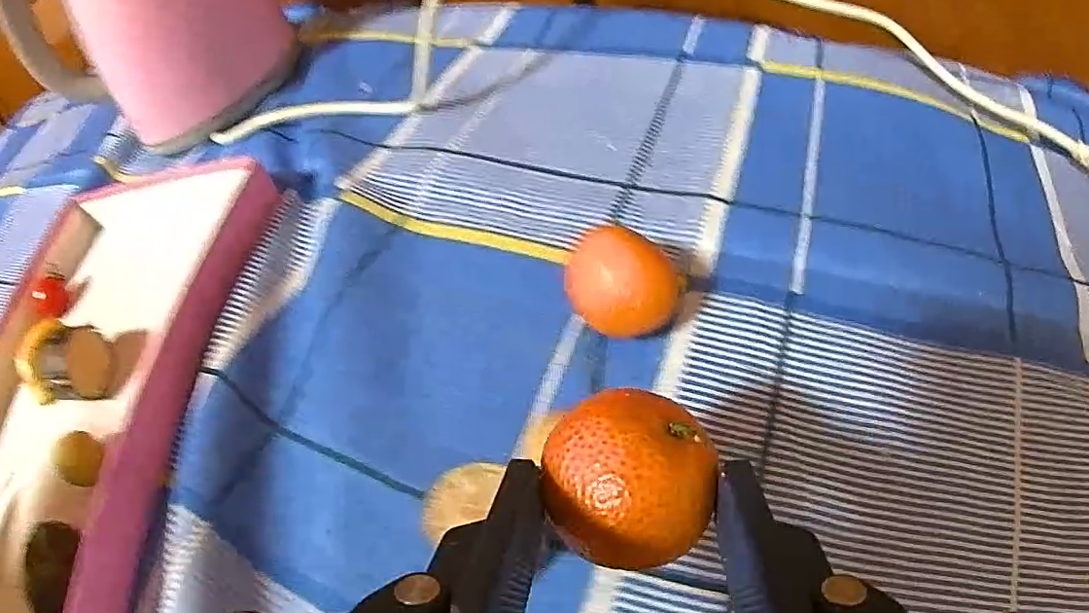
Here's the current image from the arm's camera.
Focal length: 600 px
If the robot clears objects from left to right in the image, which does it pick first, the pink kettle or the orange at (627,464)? the pink kettle
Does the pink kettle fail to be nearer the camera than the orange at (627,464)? yes
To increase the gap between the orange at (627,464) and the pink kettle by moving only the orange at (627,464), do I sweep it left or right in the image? right
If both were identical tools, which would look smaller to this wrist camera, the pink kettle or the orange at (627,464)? the pink kettle
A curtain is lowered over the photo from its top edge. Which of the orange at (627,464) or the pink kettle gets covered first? the pink kettle
